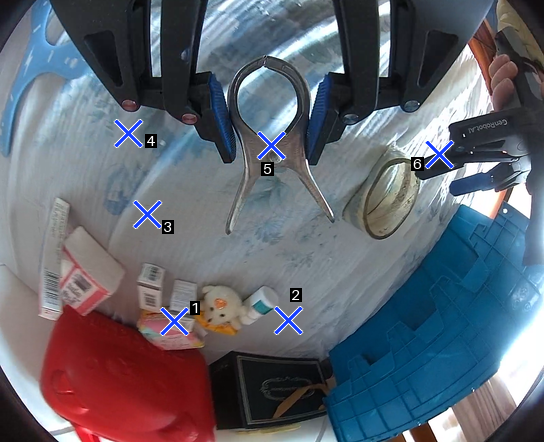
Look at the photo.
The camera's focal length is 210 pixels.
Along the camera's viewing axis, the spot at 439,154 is 0.118 m out.
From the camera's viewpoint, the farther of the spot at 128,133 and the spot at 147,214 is the spot at 147,214.
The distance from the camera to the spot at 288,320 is 0.323 m.
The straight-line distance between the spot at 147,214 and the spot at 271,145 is 0.156 m.
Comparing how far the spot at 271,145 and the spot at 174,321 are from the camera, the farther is the spot at 174,321.
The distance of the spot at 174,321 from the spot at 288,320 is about 0.201 m.
